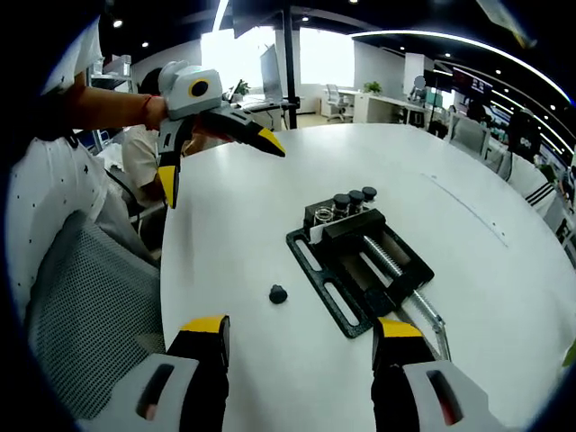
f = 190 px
Question: Find the distance between pixel [175, 308] and the camera. Tell me briefly.
Answer: 177 millimetres.

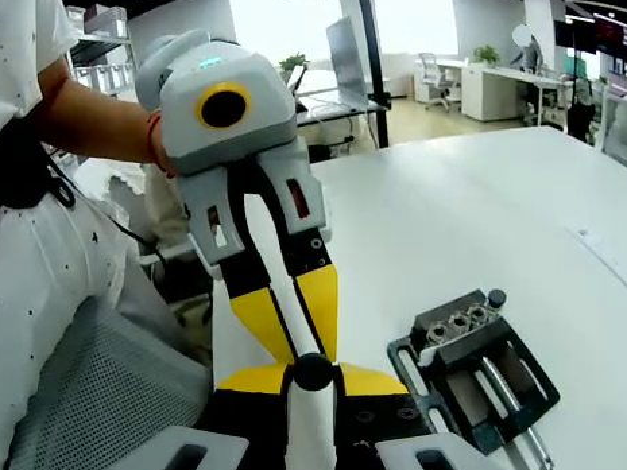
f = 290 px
Question: Find the distance between pixel [353, 295] and the camera. Tell me briefly.
Answer: 340 millimetres.

